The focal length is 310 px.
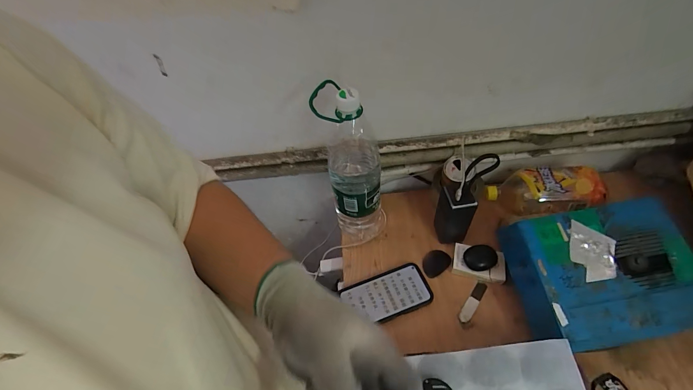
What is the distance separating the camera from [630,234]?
48.4 centimetres

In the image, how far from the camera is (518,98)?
1.964ft

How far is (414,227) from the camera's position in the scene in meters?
0.66

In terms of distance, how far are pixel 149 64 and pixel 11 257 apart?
42.4 centimetres

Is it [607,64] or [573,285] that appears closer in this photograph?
[573,285]

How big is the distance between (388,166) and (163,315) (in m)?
0.51

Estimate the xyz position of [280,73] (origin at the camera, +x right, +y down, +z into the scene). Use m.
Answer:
(-0.108, -0.200, 0.509)

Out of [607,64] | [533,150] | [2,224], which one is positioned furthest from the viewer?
[533,150]

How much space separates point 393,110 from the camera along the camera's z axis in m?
0.64

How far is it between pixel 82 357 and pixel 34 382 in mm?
18

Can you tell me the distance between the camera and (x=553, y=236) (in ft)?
1.61

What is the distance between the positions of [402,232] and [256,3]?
0.48 meters

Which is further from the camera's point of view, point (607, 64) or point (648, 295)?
point (607, 64)

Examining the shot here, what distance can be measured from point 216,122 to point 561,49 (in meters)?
0.58

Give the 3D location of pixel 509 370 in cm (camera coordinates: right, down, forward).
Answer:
(20.6, 22.1, 39.1)

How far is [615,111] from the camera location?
0.64m

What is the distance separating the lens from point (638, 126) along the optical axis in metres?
0.61

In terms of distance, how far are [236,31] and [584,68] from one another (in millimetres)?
575

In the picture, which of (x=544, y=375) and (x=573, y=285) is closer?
(x=544, y=375)

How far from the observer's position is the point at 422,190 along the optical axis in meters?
0.72

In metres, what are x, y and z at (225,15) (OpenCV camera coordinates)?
(-0.158, -0.234, 0.404)

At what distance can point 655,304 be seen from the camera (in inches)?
17.18

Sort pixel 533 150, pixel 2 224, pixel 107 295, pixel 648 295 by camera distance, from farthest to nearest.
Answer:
pixel 533 150 → pixel 648 295 → pixel 107 295 → pixel 2 224
